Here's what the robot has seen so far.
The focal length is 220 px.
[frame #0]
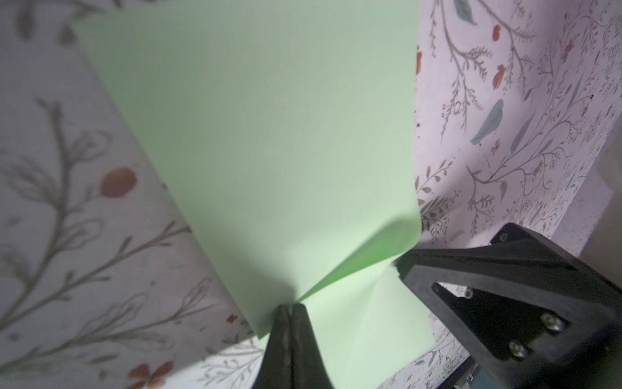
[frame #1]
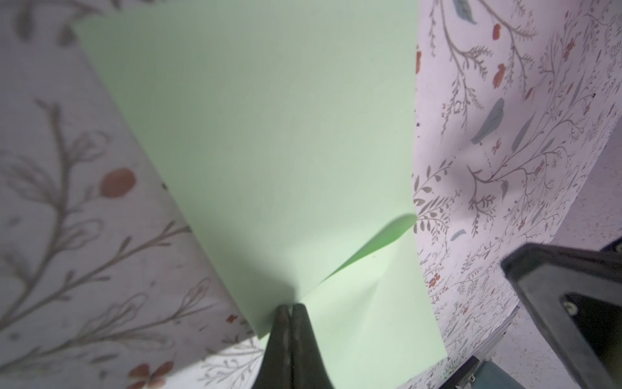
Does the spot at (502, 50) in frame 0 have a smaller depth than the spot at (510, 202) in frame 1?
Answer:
Yes.
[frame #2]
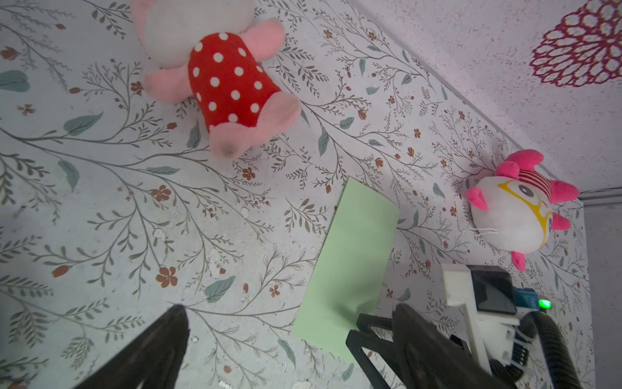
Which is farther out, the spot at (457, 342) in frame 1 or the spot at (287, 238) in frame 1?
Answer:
spot at (457, 342) in frame 1
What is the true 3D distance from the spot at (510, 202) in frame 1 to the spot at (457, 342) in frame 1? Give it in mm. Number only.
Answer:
208
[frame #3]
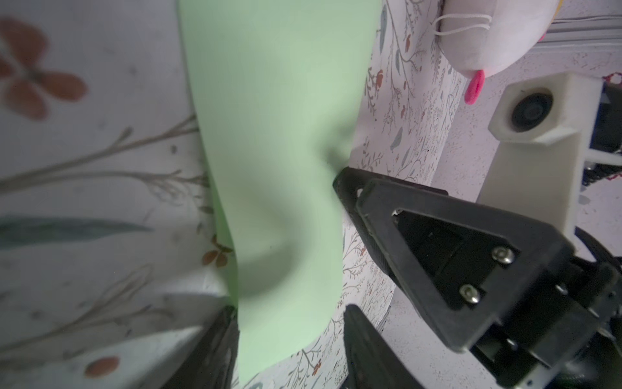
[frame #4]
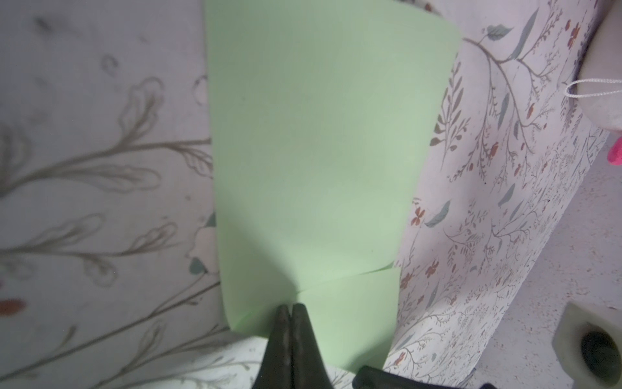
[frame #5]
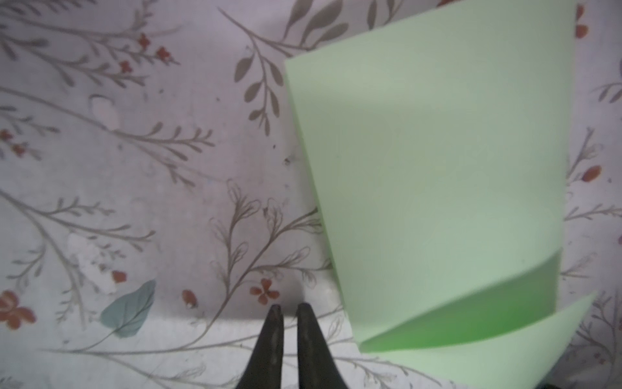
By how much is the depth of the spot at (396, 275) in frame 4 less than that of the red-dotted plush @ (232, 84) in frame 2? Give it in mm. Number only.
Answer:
55
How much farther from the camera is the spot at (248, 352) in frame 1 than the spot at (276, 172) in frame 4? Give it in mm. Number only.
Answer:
24
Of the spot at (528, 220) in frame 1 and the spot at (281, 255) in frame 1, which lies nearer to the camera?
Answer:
spot at (281, 255) in frame 1
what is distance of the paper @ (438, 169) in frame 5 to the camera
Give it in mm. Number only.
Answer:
79
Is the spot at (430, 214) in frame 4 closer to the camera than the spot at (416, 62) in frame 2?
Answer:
Yes.
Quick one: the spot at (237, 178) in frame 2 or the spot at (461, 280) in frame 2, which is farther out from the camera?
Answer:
spot at (237, 178) in frame 2
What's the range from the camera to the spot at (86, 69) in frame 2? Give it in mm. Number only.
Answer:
210
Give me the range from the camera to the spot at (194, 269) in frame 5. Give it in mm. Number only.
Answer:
92
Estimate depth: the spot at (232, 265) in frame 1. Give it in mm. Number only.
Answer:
75
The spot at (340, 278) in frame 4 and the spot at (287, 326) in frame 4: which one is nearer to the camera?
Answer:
spot at (287, 326) in frame 4
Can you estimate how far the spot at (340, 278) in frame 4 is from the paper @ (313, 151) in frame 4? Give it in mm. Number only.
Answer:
65
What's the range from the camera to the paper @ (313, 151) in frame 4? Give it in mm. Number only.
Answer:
75
